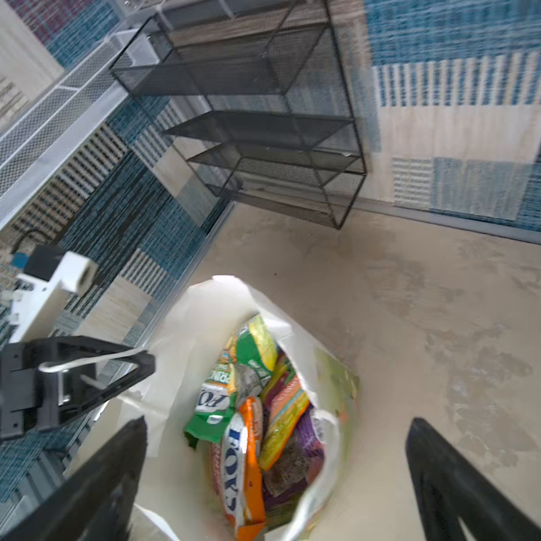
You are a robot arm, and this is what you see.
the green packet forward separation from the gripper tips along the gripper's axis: 18cm.
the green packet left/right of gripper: Left.
